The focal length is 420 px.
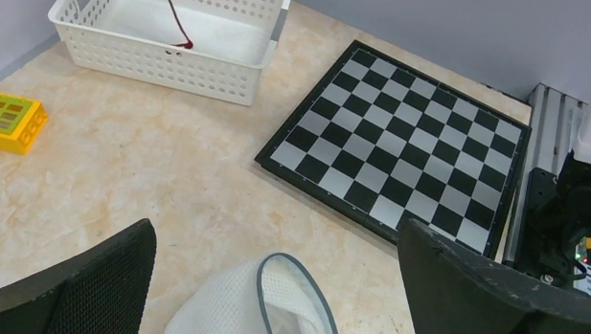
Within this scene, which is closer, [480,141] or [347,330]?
[347,330]

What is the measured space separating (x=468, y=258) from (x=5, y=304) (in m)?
0.102

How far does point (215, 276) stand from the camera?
1.247ft

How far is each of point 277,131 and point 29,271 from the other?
335 mm

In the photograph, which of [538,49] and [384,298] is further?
[538,49]

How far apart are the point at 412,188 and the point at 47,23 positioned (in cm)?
60.0

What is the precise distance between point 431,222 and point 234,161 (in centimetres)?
26.4

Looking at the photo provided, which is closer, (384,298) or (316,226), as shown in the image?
(384,298)

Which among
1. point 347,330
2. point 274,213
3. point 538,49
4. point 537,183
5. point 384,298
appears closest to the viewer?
point 347,330

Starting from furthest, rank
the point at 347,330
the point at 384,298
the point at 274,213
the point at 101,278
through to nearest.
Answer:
the point at 274,213 > the point at 384,298 > the point at 347,330 > the point at 101,278

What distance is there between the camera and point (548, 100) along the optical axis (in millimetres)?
743

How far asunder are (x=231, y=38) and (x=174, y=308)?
44.5 cm

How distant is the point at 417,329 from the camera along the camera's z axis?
129mm

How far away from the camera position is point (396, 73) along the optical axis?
684 mm

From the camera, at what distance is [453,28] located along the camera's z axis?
769 mm

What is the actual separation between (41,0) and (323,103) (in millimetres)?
446

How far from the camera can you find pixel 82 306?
0.089 m

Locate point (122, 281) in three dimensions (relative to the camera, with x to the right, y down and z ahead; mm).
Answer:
(-48, 32, 112)

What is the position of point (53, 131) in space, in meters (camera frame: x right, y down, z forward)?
(-0.316, -0.046, 0.523)

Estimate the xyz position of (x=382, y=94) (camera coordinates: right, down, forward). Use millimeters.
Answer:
(134, -112, 649)

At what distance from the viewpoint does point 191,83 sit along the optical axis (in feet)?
1.915

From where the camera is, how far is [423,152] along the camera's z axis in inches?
23.26

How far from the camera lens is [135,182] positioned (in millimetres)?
502
